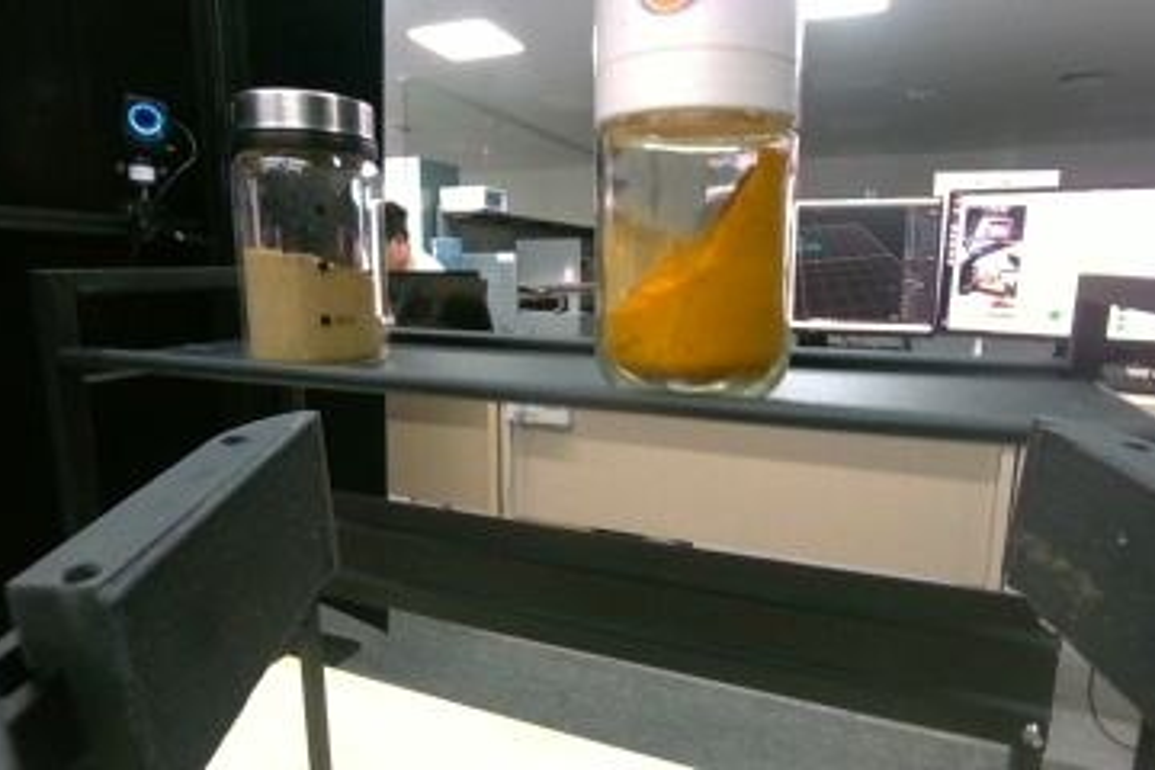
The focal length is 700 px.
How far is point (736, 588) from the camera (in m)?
0.278
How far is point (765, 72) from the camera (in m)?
0.177
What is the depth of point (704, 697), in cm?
158.4
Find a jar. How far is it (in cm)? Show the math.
Position in the image: (303, 168)
Edge pixels: (236, 229), (377, 222)
Apparent size = √((377 − 236)² + (229 − 222)²) = 141 px
Real size ≈ 5.2 cm
Distance = focal length × real size / apparent size = 700 × 5.2 / 141 = 25.8 cm
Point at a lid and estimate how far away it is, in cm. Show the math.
Position in the image: (684, 52)
Edge pixels: (598, 62), (800, 62)
Apparent size = 800 − 598 = 202 px
Real size ≈ 5.4 cm
Distance = focal length × real size / apparent size = 700 × 5.4 / 202 = 18.7 cm
